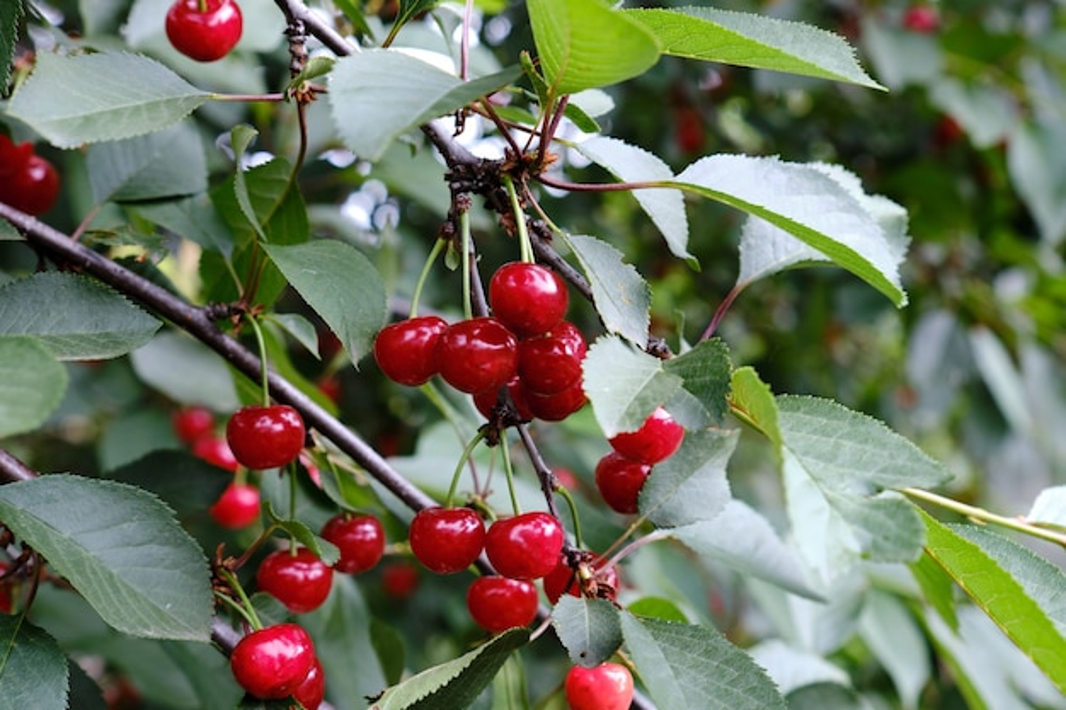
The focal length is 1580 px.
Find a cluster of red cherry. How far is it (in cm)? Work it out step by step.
Position in the image: (498, 348)
Edge pixels: (373, 353), (586, 346)
Span in pixels = √((586 - 373)² + (353 - 346)²) = 213 px
Actual span ≈ 5.2 cm
Distance from the camera = focal length × actual span / span in pixels = 1580 × 5.2 / 213 = 38.6 cm
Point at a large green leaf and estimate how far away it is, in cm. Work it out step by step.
Position in the image: (753, 41)
Edge pixels: (627, 14), (879, 85)
Span in pixels = √((879 - 627)² + (85 - 14)²) = 262 px
Actual span ≈ 6.1 cm
Distance from the camera = focal length × actual span / span in pixels = 1580 × 6.1 / 262 = 36.8 cm
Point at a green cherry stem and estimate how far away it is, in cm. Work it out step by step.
Position in the image: (518, 220)
Edge pixels: (506, 174), (530, 263)
Span in pixels = √((530 - 506)² + (263 - 174)²) = 92 px
Actual span ≈ 2.2 cm
Distance from the camera = focal length × actual span / span in pixels = 1580 × 2.2 / 92 = 37.8 cm
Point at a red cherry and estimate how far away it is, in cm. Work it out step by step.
Position in the image: (273, 661)
Edge pixels: (235, 678), (312, 642)
Span in pixels = √((312 - 235)² + (678 - 642)²) = 85 px
Actual span ≈ 2.1 cm
Distance from the camera = focal length × actual span / span in pixels = 1580 × 2.1 / 85 = 39.0 cm
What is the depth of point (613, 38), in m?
0.339
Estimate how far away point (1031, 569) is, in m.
0.405
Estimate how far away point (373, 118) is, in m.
0.340
